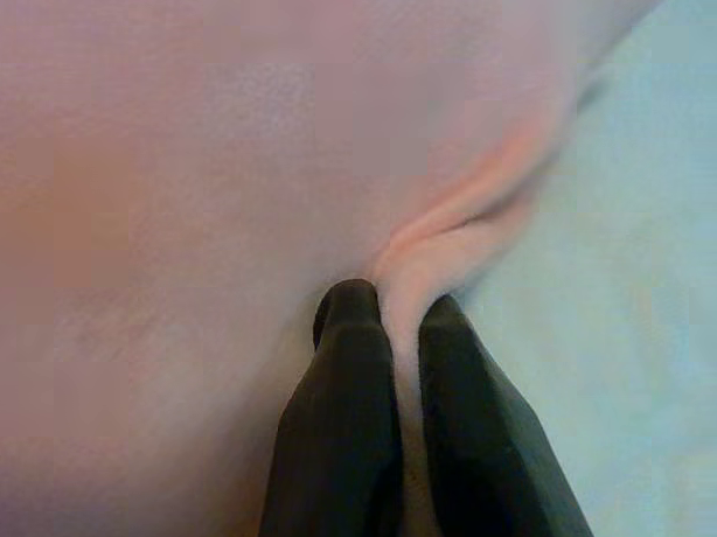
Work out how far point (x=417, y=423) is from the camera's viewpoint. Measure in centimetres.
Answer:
6.6 cm
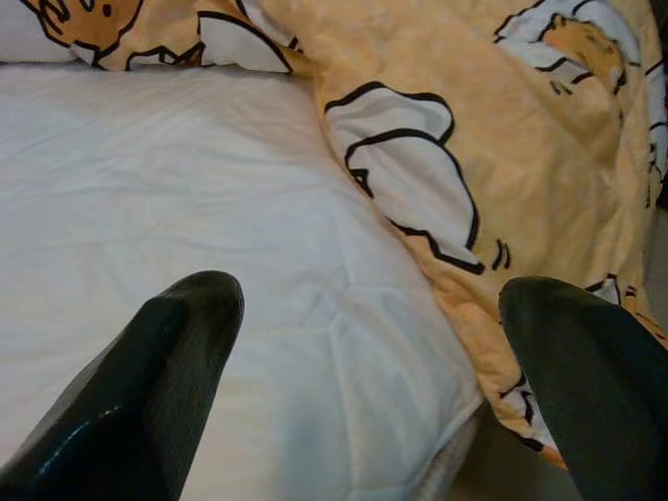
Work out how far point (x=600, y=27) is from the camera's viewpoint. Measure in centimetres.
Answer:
54.9 cm
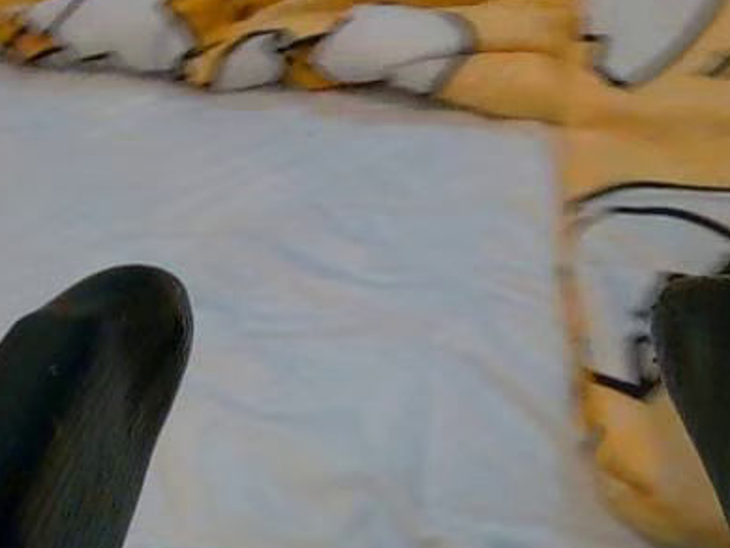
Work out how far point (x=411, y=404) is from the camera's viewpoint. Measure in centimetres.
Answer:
33.8 cm
